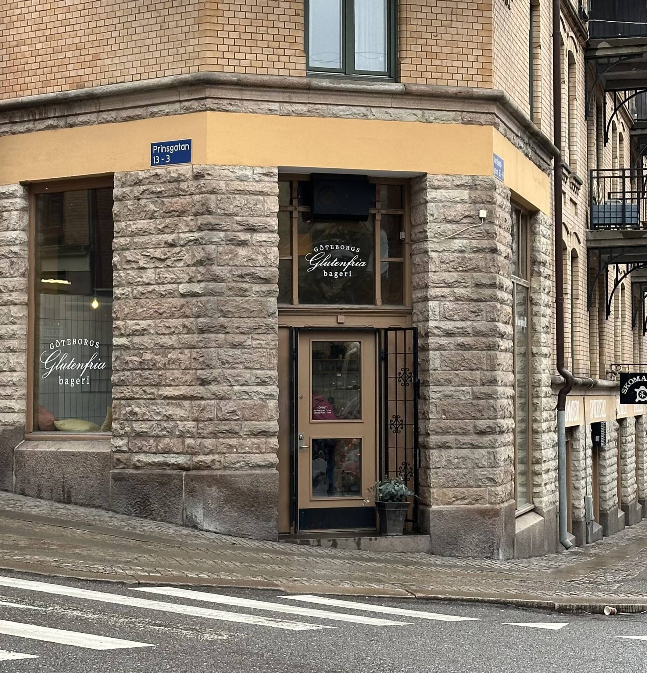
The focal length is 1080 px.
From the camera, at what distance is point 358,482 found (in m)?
13.0

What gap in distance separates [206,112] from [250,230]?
4.70 ft

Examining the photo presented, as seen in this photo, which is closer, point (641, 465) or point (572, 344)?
point (572, 344)

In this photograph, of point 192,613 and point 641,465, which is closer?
point 192,613

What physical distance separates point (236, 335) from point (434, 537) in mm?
3332

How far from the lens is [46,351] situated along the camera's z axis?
13391mm

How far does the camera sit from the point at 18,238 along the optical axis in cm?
1334

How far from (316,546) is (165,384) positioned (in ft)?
8.31

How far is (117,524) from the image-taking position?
1164 centimetres

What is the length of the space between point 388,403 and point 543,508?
3903 millimetres

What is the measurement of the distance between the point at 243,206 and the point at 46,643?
6605 millimetres

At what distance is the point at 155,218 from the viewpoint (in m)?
12.4

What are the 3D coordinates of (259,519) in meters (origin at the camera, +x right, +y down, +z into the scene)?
(-0.72, 2.03, 11.96)

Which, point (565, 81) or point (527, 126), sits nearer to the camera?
point (527, 126)

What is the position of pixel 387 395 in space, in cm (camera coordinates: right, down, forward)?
(78, 72, 1309)

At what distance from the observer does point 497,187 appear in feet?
43.3

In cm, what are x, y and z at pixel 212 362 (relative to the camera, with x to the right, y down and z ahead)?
(-124, 29, 1209)

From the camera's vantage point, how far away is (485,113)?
1315 cm

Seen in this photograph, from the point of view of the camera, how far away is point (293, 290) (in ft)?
42.3

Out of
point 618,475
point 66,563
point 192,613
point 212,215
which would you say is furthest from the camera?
point 618,475

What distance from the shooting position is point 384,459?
42.8 ft

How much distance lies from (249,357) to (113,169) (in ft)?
9.28

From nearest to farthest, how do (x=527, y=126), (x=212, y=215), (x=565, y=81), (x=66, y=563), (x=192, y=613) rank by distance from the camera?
(x=192, y=613)
(x=66, y=563)
(x=212, y=215)
(x=527, y=126)
(x=565, y=81)
